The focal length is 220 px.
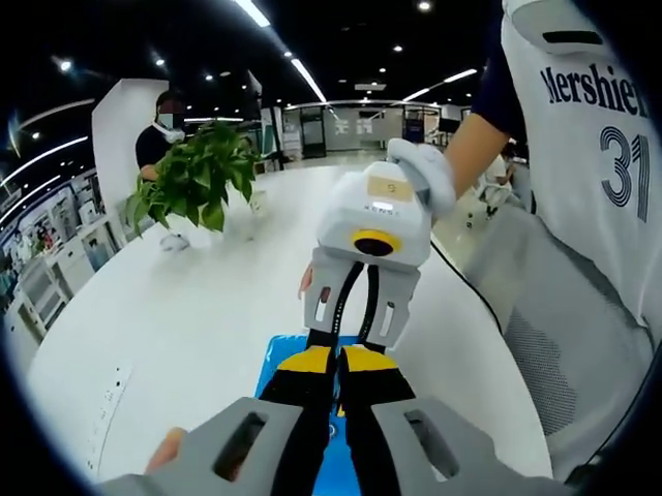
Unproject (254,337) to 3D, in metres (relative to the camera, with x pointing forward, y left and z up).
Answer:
(0.285, 0.116, -0.128)

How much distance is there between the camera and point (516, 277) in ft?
0.894

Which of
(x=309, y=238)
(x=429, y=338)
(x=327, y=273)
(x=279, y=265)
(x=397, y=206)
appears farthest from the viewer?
(x=309, y=238)

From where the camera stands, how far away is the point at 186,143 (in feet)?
1.445

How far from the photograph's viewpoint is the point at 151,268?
465mm

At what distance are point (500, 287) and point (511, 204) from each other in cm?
15.2

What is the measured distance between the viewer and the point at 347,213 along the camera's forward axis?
118 mm

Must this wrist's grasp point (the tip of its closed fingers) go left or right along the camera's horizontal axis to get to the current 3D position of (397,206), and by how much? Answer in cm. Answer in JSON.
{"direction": "right", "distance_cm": 3.2}

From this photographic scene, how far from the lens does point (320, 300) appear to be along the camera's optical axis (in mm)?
163

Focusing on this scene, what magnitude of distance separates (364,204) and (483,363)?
0.265 meters

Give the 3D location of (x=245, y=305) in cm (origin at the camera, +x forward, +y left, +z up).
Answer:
(34.5, 15.3, -9.6)

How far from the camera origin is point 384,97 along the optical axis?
16.188ft

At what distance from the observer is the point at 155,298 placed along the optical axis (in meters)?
0.355

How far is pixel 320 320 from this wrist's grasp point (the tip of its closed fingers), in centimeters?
4.5

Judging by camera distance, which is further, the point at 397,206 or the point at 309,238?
the point at 309,238

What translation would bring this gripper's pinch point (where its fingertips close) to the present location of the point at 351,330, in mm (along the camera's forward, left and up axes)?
(176, -20, -55)

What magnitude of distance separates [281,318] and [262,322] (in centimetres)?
3.2

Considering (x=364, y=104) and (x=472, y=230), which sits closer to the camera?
(x=472, y=230)

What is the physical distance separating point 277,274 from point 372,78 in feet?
18.108

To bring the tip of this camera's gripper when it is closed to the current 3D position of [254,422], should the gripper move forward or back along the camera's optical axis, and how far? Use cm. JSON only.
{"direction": "back", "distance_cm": 6.6}

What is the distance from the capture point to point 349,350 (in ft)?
0.344

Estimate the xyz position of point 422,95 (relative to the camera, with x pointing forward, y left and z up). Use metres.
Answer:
(4.587, -2.441, 4.274)

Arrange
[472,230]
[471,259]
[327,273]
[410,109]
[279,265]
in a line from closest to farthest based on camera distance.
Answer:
[327,273]
[471,259]
[279,265]
[472,230]
[410,109]

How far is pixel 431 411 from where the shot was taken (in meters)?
0.050

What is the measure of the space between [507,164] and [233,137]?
2516 millimetres

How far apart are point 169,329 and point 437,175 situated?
435 millimetres

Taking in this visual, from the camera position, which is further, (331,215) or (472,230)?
(472,230)
